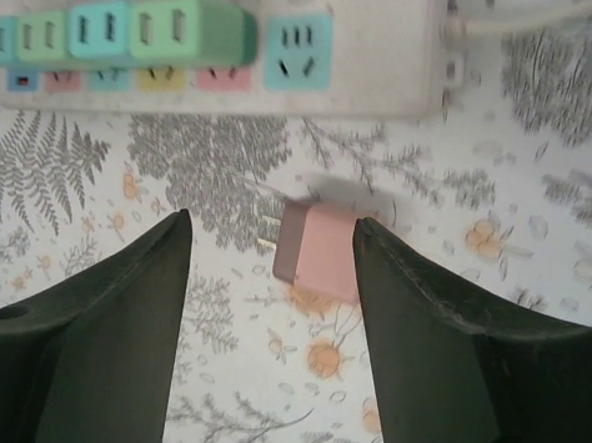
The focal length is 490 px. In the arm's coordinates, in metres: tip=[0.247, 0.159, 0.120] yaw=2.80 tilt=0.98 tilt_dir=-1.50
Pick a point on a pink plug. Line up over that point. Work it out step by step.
Pink plug: pixel (322, 250)
Spot straight below the gripper: (384, 201)
Error right in the picture ≈ -0.020 m
Error up in the picture ≈ -0.021 m
Picture right, in the arm's axes = (cos(yaw), sin(yaw)) = (cos(2.80), sin(2.80)) = (-0.942, 0.335)
Picture up, in the arm's axes = (-sin(yaw), cos(yaw)) = (-0.335, -0.942)
Move = error right × picture right + error up × picture up = -0.020 × (-0.942, 0.335) + (-0.021) × (-0.335, -0.942) = (0.026, 0.013) m
New position = tip + move = (0.247, 0.159) + (0.026, 0.013) = (0.273, 0.172) m
Length of the move = √(0.026² + 0.013²) = 0.029 m
Lined up before moving (within 0.02 m)? 0.029 ≥ 0.02, so no
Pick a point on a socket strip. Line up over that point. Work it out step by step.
Socket strip: pixel (375, 15)
Spot straight below the gripper: (384, 201)
Error right in the picture ≈ 0.007 m
Error up in the picture ≈ 0.082 m
Picture right, in the arm's axes = (cos(yaw), sin(yaw)) = (cos(2.80), sin(2.80)) = (-0.942, 0.335)
Picture up, in the arm's axes = (-sin(yaw), cos(yaw)) = (-0.335, -0.942)
Move = error right × picture right + error up × picture up = 0.007 × (-0.942, 0.335) + 0.082 × (-0.335, -0.942) = (-0.034, -0.075) m
New position = tip + move = (0.247, 0.159) + (-0.034, -0.075) = (0.213, 0.084) m
Length of the move = √((-0.034)² + (-0.075)²) = 0.082 m
Lined up before moving (within 0.02 m)? 0.082 ≥ 0.02, so no
